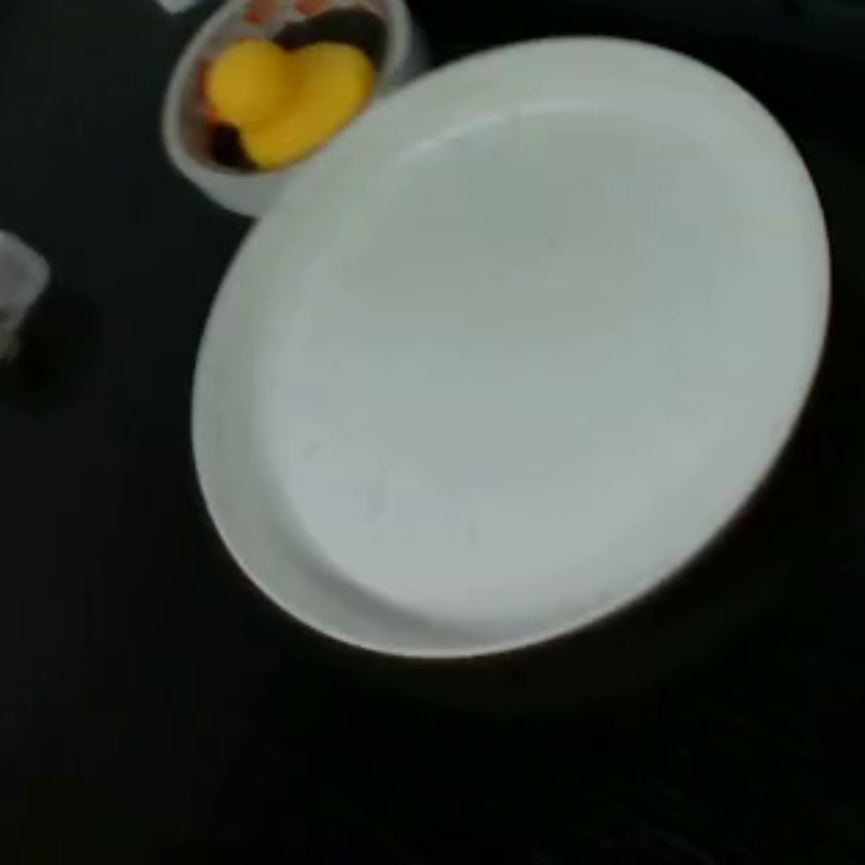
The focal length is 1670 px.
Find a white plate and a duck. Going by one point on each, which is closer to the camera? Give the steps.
White plate: pixel (511, 342), depth ≈ 46.7 cm
Duck: pixel (285, 100), depth ≈ 52.7 cm
Depths: 46.7 < 52.7
Closer: white plate
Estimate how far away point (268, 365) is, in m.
0.494
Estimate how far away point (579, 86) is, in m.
0.496
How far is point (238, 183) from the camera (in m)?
0.532
